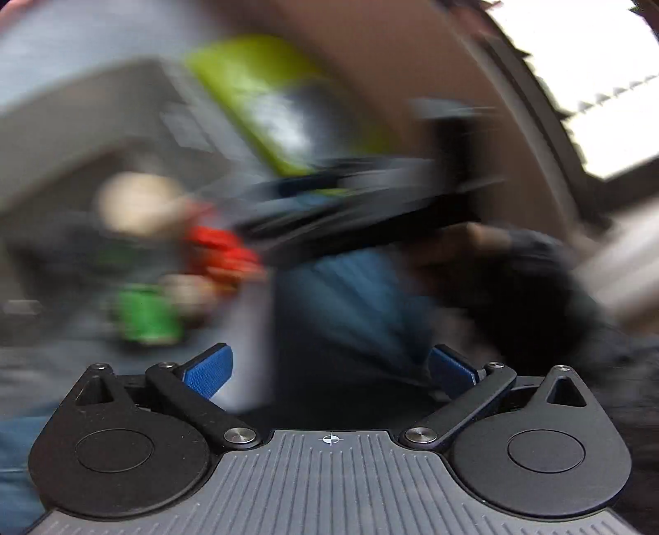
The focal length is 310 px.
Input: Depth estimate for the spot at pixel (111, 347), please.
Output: 26.6 cm
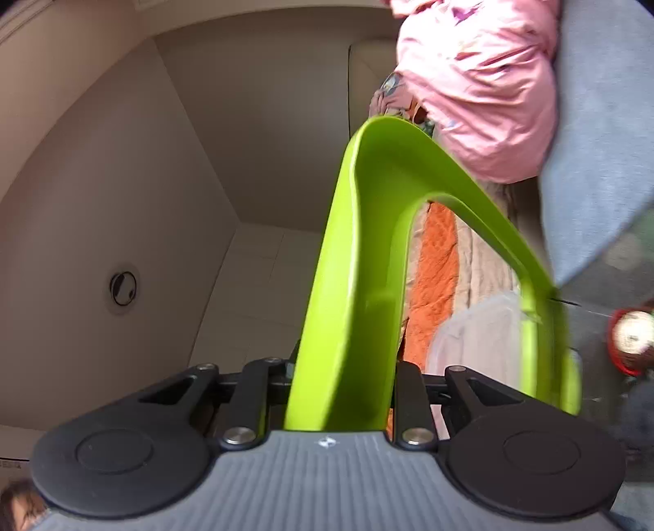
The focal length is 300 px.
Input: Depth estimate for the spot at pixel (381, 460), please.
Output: 5.3 cm
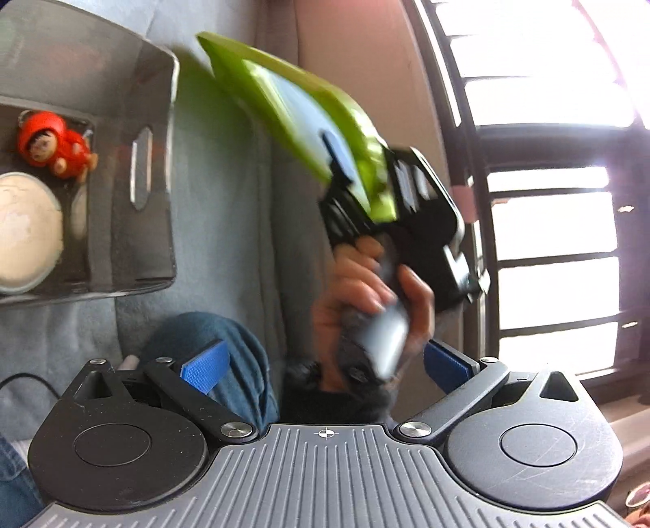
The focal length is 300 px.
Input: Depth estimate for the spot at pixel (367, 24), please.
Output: 59.1 cm
